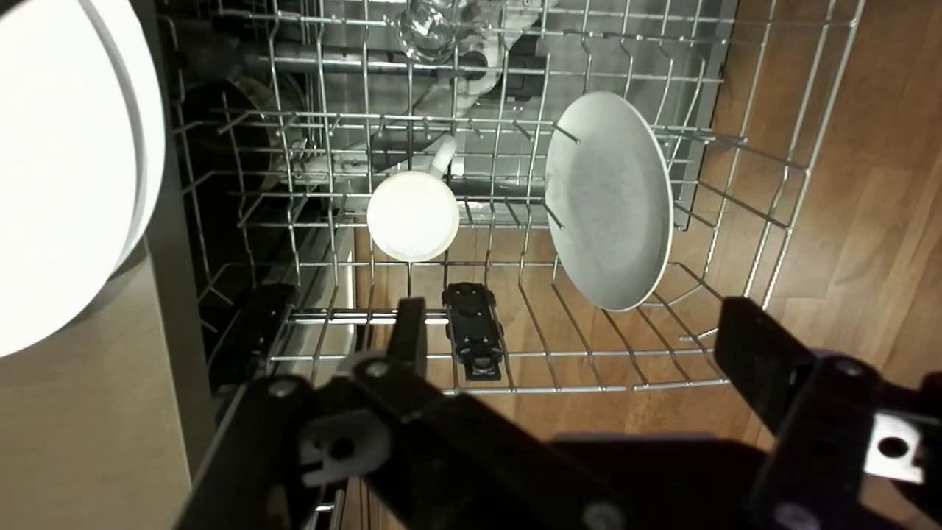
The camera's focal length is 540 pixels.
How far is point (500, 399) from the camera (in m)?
1.475
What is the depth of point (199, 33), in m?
0.443
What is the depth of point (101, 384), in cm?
26.4
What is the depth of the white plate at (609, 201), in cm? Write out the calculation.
True span ≈ 19.6 cm
Edges: (592, 93), (625, 309)
Apparent span = √((625 - 592)² + (309 - 93)²) = 219 px
Depth = focal length × true span / apparent span = 540 × 19.6 / 219 = 48.3 cm
